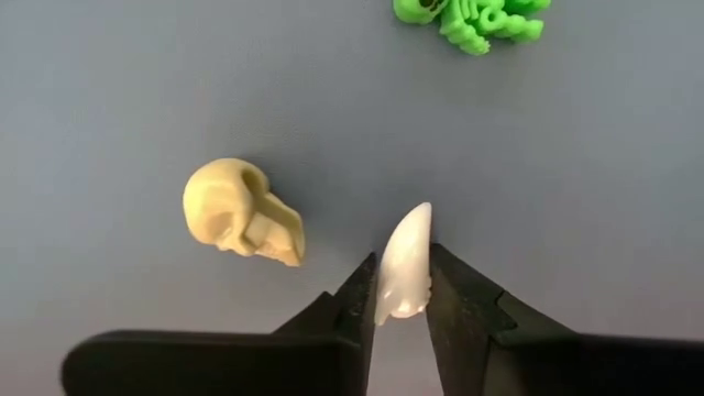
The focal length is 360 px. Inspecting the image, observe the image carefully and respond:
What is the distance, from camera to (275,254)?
0.090 metres

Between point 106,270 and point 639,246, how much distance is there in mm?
162

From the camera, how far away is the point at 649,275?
0.358 feet

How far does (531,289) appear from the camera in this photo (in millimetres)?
111

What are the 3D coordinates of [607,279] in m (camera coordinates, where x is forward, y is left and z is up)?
(0.110, -0.078, -0.025)

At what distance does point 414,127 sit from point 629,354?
7.1 centimetres

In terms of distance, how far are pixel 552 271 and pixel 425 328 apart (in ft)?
0.142

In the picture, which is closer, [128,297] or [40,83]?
[40,83]

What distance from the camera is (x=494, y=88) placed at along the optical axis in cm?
9.2

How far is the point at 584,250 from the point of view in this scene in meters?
0.106

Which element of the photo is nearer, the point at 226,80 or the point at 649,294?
the point at 226,80

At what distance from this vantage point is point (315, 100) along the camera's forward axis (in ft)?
0.303

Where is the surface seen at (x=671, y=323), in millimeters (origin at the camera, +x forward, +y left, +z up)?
(115, -103, -40)

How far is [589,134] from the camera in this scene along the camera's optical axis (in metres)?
0.095

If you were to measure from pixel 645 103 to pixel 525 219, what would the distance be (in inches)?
1.67

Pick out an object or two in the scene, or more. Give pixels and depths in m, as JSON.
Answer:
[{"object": "white fang", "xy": [404, 264], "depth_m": 0.098}]

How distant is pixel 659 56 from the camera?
3.51 inches
